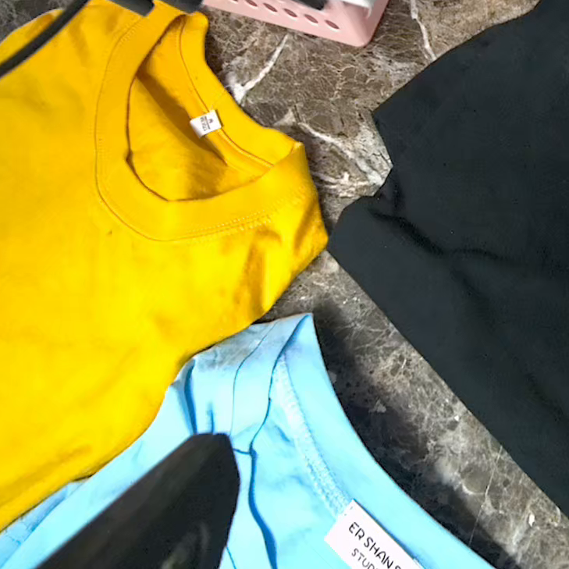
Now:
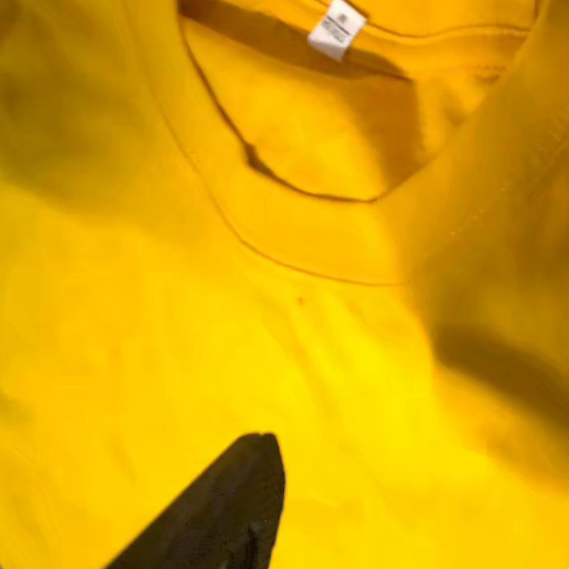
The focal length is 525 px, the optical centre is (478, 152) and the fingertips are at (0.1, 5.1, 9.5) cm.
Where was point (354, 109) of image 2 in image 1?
[191, 161]
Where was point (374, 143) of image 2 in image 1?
[190, 179]
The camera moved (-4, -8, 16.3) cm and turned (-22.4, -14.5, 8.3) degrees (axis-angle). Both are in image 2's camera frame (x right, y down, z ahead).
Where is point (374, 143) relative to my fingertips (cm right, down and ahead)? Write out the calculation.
Match in image 1: (190, 179)
Lens distortion: small
Corrected for the turn = (190, 179) rotated by (22.4, 14.5, -8.3) degrees = (329, 5)
Parallax in y = 5 - 143 = -138 px
Pixels from centre = 5 - 152 = -147 px
Depth = (focal length · move down - pixels from centre · move ahead) / parallax = (525 · (-8) - (-147) · 16.3) / (-138) = (-4200 - (-2396.1)) / (-138) = -1803.9 / (-138) = 13.1 cm
Right of the camera = (x - centre x) · depth / focal length = (374 - 478) · 13.1 / 525 = -2.6 cm
Down from the camera = (y - centre y) · depth / focal length = (143 - 152) · 13.1 / 525 = -0.2 cm
From the fingertips = (right, down, depth) - fingertips = (-2.6, -0.2, 13.1) - (0.1, 5.1, 9.5) = (-2.7, -5.3, 3.6) cm
Would the fingertips close on that exact spot? no
